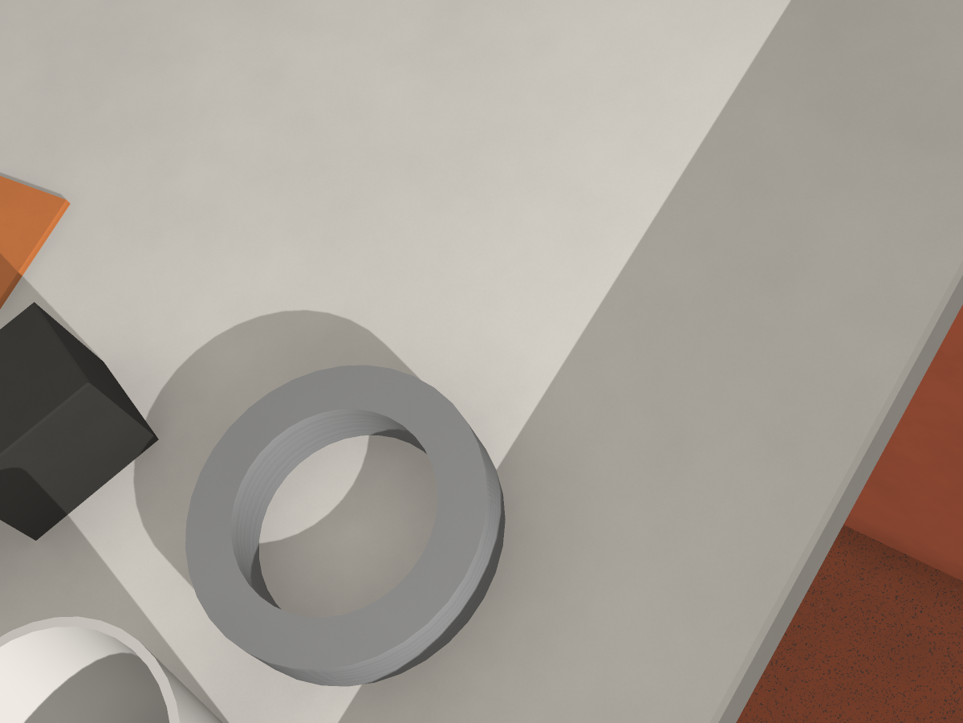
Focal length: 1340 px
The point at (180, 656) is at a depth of 18.9 inches.
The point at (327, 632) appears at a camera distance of 17.4 inches.
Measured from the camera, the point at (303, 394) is 19.1 inches away.
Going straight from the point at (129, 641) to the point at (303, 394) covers 5.0 inches.
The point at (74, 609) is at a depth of 19.7 inches.
